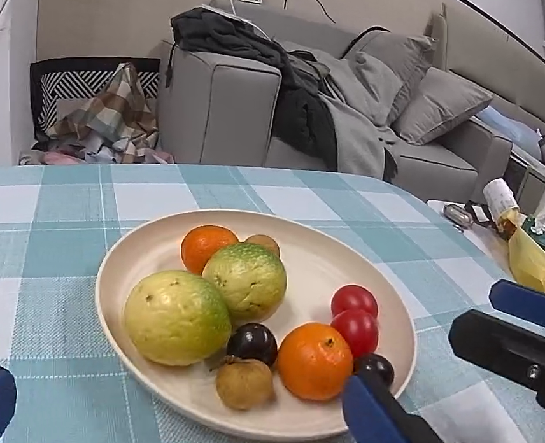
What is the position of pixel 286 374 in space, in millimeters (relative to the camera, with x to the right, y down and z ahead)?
(9, 75, 184)

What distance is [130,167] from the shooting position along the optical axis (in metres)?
0.407

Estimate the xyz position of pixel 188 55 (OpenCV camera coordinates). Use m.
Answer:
(-0.217, -0.477, 1.026)

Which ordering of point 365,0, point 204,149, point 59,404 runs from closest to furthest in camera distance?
point 59,404, point 204,149, point 365,0

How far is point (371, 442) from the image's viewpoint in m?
0.091

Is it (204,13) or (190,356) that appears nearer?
(190,356)

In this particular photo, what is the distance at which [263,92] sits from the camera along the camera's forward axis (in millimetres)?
933

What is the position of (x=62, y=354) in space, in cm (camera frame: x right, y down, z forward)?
(-10.9, 7.1, 17.7)

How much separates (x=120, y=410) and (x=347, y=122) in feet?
3.422

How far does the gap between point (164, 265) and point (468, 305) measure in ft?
0.894

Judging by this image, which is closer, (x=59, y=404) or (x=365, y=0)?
(x=59, y=404)

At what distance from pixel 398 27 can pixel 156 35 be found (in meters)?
1.199

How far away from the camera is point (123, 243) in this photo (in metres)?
0.233

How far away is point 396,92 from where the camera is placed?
1.326m

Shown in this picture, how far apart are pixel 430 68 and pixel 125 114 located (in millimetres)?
1188

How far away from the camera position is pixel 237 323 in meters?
0.209

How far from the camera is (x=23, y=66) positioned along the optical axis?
1035mm

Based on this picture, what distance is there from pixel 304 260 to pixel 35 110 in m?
1.425

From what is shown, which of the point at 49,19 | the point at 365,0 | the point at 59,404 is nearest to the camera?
the point at 59,404

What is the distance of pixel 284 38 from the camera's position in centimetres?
153.0

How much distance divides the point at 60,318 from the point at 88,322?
0.017 meters

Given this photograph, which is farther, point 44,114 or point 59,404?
point 44,114

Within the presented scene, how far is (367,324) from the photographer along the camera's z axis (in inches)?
8.35
